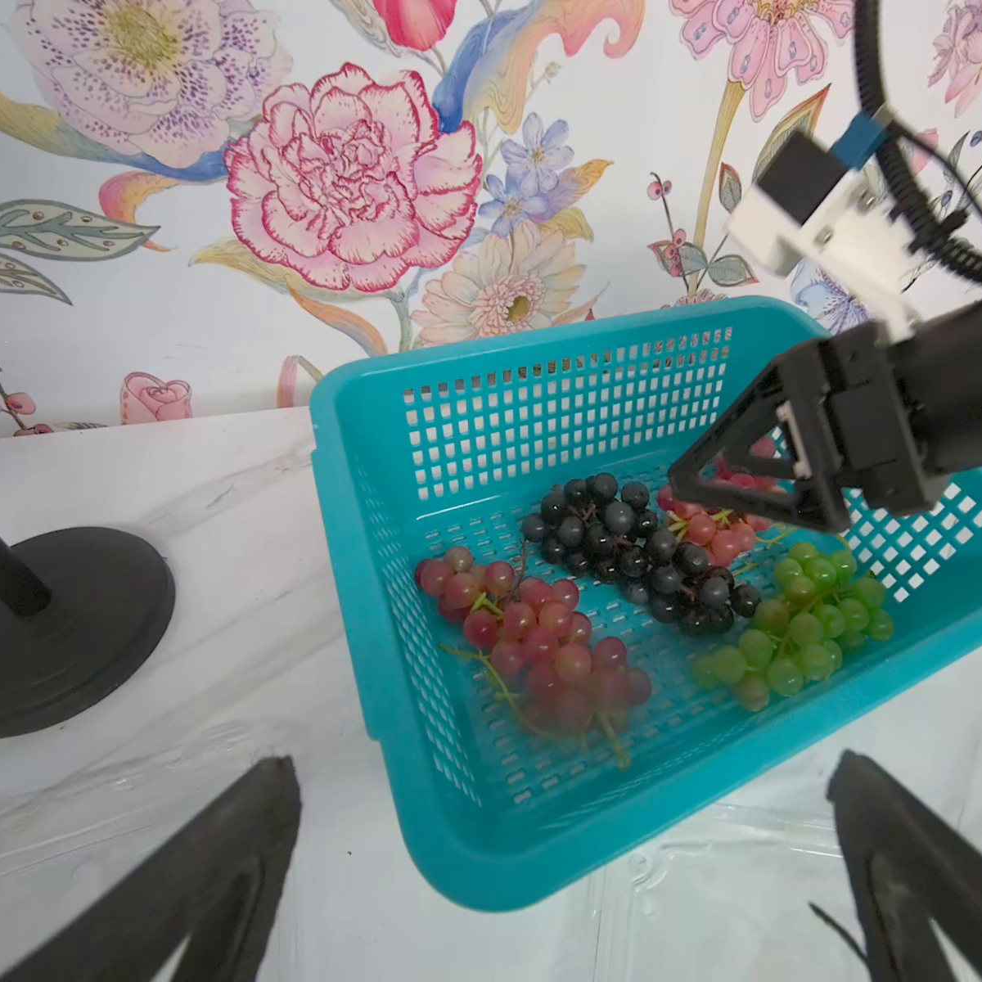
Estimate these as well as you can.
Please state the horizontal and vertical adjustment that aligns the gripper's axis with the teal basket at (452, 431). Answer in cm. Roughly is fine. 7 to the left, 4 down
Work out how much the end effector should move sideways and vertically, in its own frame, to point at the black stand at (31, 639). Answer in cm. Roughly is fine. 27 to the left, 10 down
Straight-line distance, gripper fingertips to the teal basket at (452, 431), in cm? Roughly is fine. 27
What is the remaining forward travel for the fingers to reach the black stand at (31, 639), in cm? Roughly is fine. 15
